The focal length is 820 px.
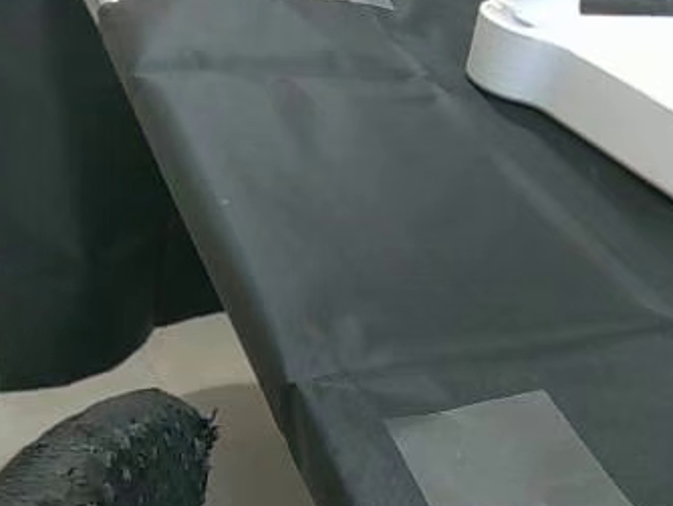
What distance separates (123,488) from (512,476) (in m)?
0.14

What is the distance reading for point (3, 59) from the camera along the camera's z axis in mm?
681

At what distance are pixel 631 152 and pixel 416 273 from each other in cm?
16.3

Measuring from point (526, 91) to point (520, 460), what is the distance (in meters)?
0.24

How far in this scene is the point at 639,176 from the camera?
36.3 cm

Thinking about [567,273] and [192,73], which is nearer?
[567,273]

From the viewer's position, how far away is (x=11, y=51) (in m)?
0.68

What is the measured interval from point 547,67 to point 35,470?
360 millimetres

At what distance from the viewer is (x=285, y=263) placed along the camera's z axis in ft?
0.86

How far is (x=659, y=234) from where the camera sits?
0.32 meters

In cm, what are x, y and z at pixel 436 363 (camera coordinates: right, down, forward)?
(2.8, 3.1, 22.8)

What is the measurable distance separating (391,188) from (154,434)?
8.97 inches

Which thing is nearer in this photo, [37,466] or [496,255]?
[37,466]

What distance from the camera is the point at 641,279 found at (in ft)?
0.95

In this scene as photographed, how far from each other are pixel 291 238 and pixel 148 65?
0.493ft

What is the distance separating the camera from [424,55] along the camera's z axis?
431 mm

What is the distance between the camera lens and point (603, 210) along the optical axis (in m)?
0.33

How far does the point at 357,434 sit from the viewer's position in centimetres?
20.4

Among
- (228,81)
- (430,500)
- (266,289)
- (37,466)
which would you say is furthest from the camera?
(228,81)

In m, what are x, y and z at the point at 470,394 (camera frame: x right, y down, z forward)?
(0.036, 0.038, 0.219)

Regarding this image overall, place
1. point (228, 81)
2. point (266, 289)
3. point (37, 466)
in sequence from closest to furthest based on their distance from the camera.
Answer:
point (37, 466), point (266, 289), point (228, 81)

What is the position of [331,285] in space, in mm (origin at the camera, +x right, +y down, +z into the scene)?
(-1, 10, 252)
